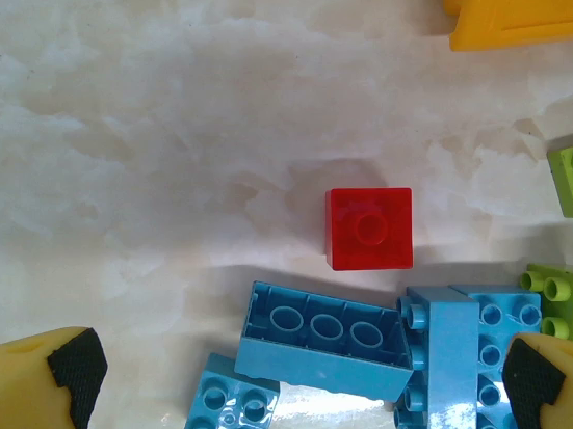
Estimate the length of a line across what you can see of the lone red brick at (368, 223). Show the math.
Real size ≈ 3.2 cm
Opposite edges: (368, 188), (369, 269)
Size in pixels = √((369 - 368)² + (269 - 188)²) = 81 px
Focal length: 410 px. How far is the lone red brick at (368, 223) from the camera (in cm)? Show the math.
Depth = focal length · real size / size in pixels = 410 · 3.2 / 81 = 16.2 cm
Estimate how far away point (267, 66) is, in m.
0.181
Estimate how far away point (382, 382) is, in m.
0.150
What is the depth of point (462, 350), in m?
0.152
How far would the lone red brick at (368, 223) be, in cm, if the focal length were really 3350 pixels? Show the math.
Depth = focal length · real size / size in pixels = 3350 · 3.2 / 81 = 132.3 cm
